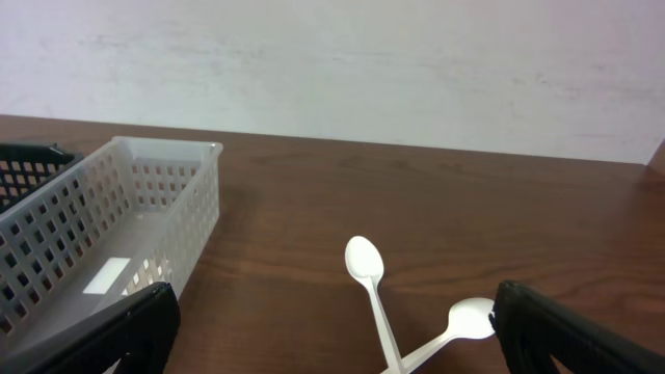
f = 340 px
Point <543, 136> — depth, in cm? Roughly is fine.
About 60 centimeters
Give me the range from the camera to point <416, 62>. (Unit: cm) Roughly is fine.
About 55 centimeters
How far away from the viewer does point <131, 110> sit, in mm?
About 620 millimeters
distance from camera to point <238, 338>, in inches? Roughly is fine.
About 11 inches
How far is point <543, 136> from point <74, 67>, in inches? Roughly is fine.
About 33 inches
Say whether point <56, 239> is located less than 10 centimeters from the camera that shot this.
No
